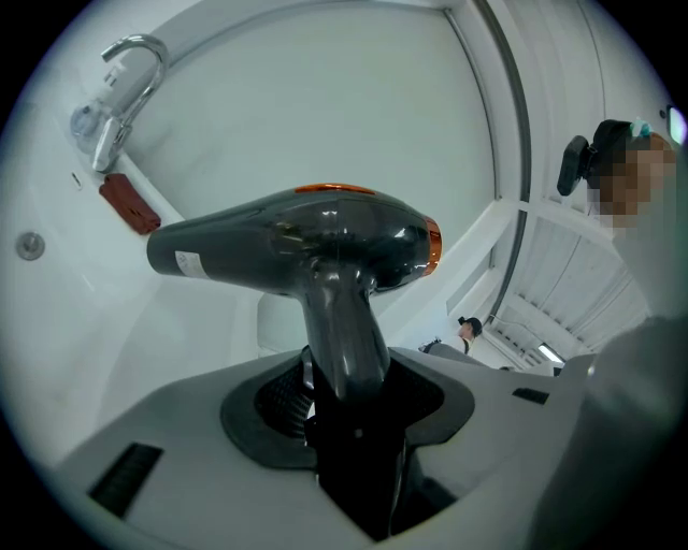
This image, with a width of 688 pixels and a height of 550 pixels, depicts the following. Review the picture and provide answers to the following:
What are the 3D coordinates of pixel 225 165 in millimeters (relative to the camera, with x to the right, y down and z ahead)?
(-372, -332, 383)

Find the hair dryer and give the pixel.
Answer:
(313, 248)

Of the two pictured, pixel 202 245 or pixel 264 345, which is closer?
pixel 202 245

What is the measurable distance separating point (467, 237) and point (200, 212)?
1.632 metres

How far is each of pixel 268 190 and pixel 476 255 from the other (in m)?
1.425

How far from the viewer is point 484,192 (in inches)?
40.81

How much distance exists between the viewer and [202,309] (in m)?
0.271

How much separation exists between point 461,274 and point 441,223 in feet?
1.408

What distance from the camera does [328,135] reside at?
470 mm

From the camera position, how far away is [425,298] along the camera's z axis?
3.438 feet

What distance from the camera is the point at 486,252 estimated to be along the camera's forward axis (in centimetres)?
114.7

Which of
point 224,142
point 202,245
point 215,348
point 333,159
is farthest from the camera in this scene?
point 333,159

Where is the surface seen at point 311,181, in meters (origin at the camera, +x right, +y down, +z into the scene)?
(-0.119, -0.325, 0.526)

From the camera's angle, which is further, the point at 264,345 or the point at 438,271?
the point at 438,271

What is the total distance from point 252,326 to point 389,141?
82.7 cm

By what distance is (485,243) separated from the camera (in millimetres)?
1065

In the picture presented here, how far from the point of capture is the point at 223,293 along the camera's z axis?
351 mm

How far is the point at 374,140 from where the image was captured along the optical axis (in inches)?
21.18
